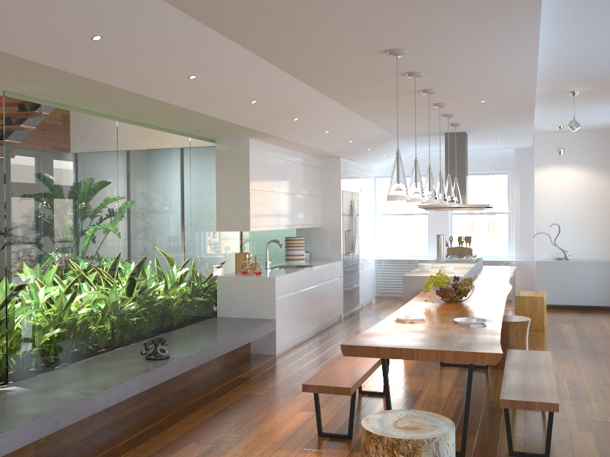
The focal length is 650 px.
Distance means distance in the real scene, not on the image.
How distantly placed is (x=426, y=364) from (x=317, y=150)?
123 inches

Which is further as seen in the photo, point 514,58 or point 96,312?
point 96,312

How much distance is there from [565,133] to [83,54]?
835 centimetres

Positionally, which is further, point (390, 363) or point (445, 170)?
point (445, 170)

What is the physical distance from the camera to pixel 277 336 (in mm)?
6773

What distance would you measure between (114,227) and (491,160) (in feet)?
24.3

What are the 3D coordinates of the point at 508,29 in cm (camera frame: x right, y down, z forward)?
(120, -117, 378)

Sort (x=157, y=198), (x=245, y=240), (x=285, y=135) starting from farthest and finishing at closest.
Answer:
1. (x=245, y=240)
2. (x=285, y=135)
3. (x=157, y=198)

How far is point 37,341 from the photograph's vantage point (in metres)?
4.45

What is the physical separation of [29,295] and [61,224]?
57 centimetres

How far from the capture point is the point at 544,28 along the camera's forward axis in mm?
4375

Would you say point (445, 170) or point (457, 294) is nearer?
point (457, 294)

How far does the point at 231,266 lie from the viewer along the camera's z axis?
7.31m

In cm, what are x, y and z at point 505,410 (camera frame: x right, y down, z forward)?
(119, 108, 385)

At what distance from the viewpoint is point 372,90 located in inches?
221

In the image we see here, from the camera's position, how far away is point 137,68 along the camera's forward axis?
3941 mm

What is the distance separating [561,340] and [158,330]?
14.7 ft

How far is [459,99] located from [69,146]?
3.49 meters

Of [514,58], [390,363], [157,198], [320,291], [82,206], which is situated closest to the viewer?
[514,58]

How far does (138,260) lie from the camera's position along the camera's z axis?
559cm

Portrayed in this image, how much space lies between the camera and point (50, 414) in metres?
3.59

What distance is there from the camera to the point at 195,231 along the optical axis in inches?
257

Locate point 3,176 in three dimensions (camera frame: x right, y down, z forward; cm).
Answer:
(-340, -59, 735)
